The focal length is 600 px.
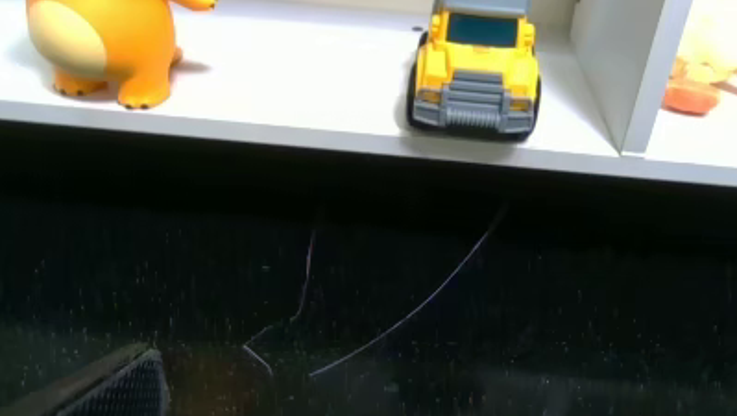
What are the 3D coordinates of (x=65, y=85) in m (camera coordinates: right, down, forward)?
(-0.152, -0.061, 0.313)

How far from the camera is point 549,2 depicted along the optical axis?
42.7 centimetres

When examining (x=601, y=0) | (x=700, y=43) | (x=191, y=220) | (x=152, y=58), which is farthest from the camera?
(x=191, y=220)

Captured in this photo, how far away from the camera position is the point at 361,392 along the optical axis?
0.28m

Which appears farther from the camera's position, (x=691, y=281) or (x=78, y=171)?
(x=78, y=171)

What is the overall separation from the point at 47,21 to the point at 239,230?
158 millimetres

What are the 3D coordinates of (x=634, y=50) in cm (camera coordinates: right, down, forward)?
(12.9, -7.6, 28.0)

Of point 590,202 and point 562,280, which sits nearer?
point 562,280

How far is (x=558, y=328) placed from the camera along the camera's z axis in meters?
0.32

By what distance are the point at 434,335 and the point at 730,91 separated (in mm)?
226

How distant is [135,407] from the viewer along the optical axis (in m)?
0.09

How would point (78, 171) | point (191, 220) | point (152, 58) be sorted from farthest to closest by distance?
point (78, 171) → point (191, 220) → point (152, 58)

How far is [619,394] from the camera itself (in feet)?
0.93

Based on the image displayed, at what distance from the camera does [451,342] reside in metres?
0.31

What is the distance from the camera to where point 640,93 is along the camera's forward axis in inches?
10.75

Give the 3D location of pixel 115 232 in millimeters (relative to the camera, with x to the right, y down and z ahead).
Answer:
(-155, 15, 381)

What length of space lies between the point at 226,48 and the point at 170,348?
182mm

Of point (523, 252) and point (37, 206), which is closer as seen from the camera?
point (523, 252)

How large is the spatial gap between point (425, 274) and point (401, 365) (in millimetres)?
71

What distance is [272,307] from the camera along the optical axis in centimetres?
32.9

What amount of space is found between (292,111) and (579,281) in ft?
0.64

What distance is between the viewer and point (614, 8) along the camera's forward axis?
1.043ft

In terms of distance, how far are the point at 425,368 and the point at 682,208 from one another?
0.24 m
